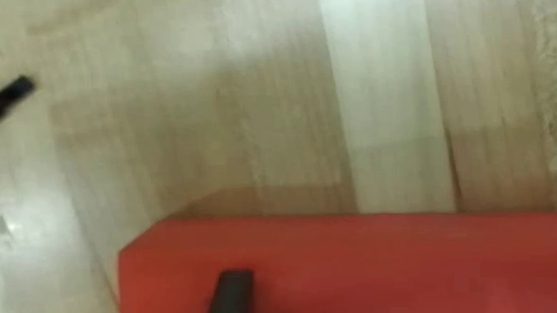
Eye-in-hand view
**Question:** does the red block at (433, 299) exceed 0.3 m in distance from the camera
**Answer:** no

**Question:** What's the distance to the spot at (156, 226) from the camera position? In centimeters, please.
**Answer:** 18.6

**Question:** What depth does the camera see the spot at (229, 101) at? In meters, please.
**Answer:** 0.193

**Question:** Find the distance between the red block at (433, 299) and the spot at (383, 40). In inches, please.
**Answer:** 2.8

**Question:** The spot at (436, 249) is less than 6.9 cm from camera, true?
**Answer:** no

